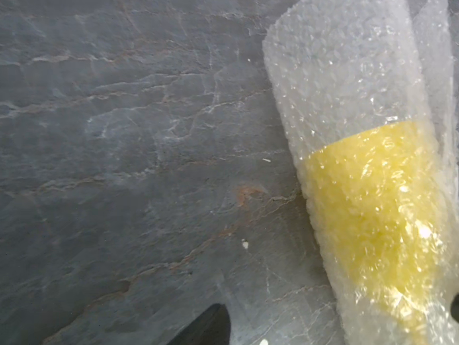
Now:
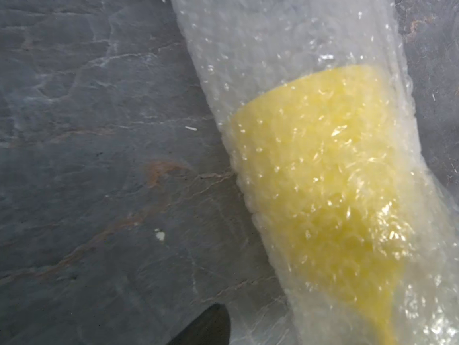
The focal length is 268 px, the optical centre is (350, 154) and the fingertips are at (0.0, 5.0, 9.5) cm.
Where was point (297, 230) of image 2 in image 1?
[358, 246]
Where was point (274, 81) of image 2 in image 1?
[350, 133]
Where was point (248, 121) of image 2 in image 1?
[327, 160]
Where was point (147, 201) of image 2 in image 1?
[237, 217]
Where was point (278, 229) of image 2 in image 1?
[341, 244]
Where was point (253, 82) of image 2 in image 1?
[335, 133]
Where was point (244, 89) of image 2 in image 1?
[327, 137]
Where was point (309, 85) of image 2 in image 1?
[376, 137]
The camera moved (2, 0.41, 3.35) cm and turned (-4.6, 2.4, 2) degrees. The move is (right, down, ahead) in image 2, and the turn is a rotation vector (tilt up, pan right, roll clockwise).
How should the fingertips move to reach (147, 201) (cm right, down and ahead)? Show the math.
Same point in image 1: (237, 217)
Lens distortion: small
With the camera's turn undone = (237, 217) rotated by (4.6, -2.4, -2) degrees = (227, 200)
Parallax in x = 227 - 147 = 80 px
Pixels from centre = 227 - 350 = -123 px
Depth = (focal length * move right - pixels from centre * move ahead) / parallax = (268 * 2 - (-123) * 3.35) / 80 = (536 - (-412.05)) / 80 = 948.05 / 80 = 11.9 cm
Right of the camera ~ -9.1 cm
Down from the camera ~ 1.9 cm
From the fingertips = (right, down, depth) - fingertips = (-9.1, 1.9, 11.9) - (0.0, 5.0, 9.5) = (-9.1, -3.1, 2.4) cm
Would closing now pinch that exact spot? no
